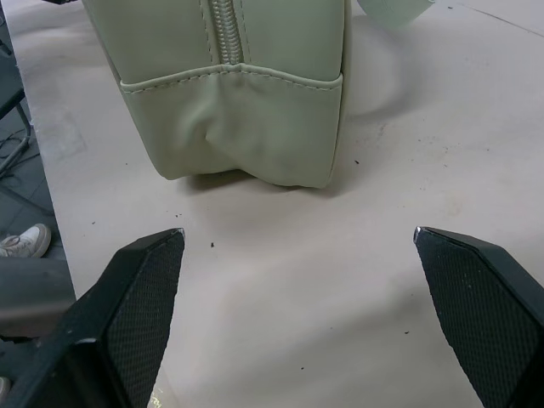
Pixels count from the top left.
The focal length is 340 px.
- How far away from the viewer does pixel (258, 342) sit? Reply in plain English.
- Pixel (258, 342) sits about 4.9 inches away.
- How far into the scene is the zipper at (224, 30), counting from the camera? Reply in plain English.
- Somewhere near 4.7 inches.
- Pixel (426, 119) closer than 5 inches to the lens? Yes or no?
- No.
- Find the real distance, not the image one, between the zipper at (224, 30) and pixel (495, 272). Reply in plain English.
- 4.4 inches or so.
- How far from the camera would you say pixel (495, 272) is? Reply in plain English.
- That's 2.7 inches.
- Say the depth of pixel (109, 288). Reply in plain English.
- Roughly 2.5 inches.
